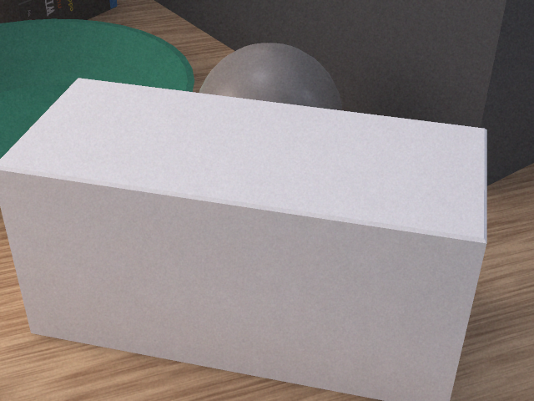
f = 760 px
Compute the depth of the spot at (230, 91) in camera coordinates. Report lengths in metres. 0.268
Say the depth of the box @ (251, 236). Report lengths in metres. 0.193
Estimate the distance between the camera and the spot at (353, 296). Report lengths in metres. 0.197
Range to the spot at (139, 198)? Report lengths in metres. 0.195
